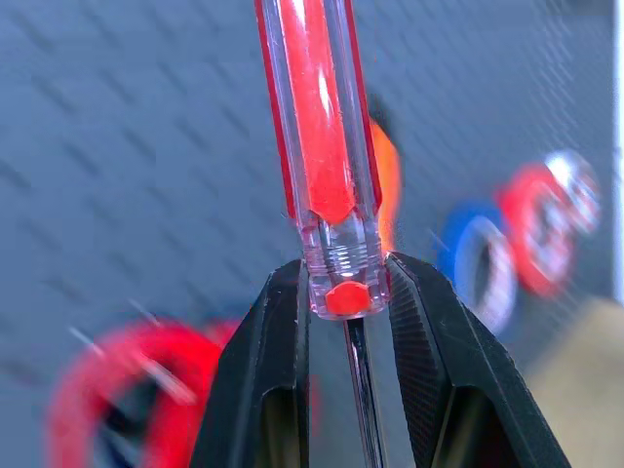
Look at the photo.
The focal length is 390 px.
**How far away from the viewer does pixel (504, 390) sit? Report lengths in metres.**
0.059 meters

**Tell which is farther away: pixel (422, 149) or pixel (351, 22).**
pixel (422, 149)

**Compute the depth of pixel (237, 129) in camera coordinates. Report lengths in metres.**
0.214 meters

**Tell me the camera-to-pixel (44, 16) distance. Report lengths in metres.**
0.162 meters

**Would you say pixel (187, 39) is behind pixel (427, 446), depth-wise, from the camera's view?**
yes

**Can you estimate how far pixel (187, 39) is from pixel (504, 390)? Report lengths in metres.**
0.207 meters

